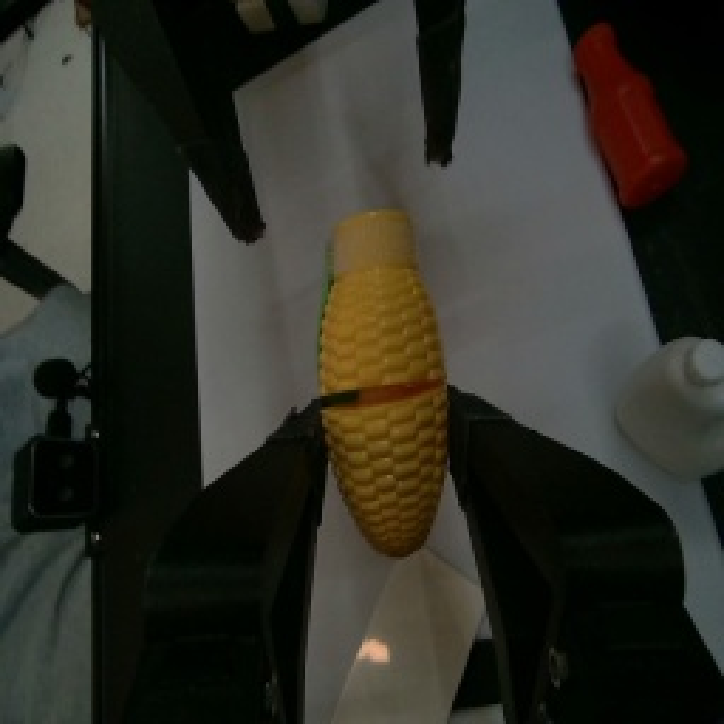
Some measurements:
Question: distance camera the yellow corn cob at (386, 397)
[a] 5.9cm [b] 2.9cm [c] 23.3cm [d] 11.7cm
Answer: d

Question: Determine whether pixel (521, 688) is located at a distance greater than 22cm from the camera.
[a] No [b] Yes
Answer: a

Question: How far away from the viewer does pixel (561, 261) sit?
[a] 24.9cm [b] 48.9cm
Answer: a

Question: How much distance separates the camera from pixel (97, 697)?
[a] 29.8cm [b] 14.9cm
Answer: a

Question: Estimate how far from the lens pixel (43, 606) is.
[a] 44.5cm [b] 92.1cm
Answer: a

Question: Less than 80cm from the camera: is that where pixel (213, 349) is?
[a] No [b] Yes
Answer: b

